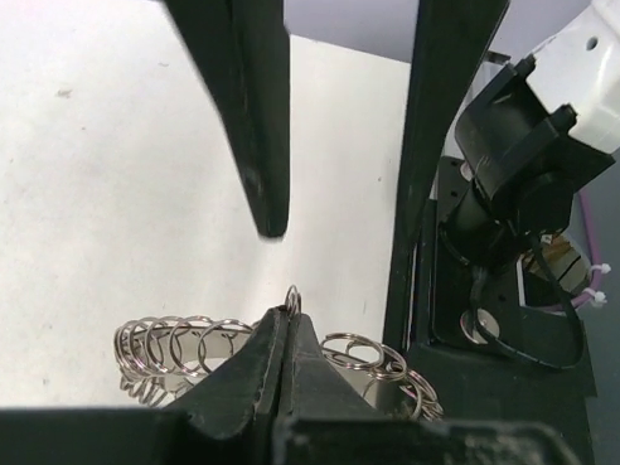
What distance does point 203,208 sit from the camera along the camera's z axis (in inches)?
15.80

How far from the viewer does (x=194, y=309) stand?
0.34 m

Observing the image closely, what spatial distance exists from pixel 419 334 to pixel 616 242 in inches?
9.20

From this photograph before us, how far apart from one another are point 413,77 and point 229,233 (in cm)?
29.7

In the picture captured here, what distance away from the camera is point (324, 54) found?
1.837ft

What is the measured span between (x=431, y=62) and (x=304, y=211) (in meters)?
0.32

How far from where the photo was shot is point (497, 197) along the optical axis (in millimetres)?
314

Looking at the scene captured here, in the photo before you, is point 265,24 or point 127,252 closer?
point 265,24

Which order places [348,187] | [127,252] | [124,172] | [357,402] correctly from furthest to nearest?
[348,187] > [124,172] > [127,252] > [357,402]

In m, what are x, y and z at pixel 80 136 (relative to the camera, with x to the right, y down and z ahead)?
(-0.198, -0.082, 0.428)

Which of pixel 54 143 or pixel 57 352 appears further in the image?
pixel 54 143

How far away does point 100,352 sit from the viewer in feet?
1.03

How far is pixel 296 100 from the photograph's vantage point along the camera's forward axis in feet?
1.66

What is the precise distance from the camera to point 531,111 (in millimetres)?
298

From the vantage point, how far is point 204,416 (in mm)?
72

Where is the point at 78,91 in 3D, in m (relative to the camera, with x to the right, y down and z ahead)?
(-0.214, -0.130, 0.462)

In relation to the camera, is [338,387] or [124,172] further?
[124,172]

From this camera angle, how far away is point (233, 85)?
113 mm

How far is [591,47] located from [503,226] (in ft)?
0.41

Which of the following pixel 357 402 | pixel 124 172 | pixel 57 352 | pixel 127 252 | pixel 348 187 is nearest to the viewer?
pixel 357 402

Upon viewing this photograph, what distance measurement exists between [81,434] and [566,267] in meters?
0.46

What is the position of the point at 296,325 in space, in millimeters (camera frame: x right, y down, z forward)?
(-3, 24, 127)

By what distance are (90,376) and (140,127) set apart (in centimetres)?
23.2
